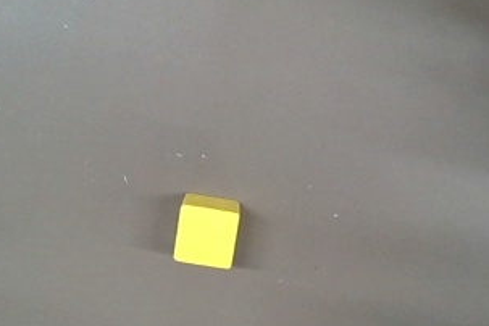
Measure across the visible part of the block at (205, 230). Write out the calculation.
Physical span ≈ 5.3 cm
Opposite edges: (176, 227), (238, 235)
Span in the image = √((238 − 176)² + (235 − 227)²) = 63 px
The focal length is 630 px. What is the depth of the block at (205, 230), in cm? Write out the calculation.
Depth = focal length × physical span / span in the image = 630 × 5.3 / 63 = 53.0 cm
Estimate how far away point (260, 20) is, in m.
0.545
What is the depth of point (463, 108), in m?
0.553
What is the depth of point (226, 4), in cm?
54.4
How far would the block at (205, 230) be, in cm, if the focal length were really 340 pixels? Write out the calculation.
Depth = focal length × physical span / span in the image = 340 × 5.3 / 63 = 28.6 cm
